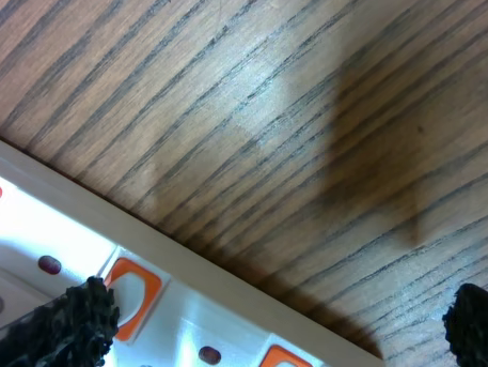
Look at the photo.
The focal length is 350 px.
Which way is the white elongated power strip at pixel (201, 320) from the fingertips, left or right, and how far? left 2.6 centimeters
